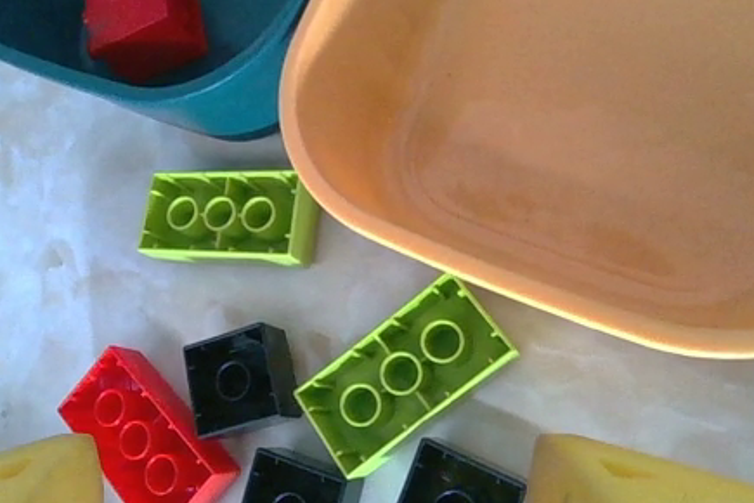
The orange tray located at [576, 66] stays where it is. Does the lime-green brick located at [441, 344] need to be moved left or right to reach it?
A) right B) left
A

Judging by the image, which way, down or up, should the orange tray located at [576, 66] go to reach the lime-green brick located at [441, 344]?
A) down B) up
A

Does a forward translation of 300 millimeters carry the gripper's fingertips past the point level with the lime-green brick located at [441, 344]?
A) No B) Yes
B

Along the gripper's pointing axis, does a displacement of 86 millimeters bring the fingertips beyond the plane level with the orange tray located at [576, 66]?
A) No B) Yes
A

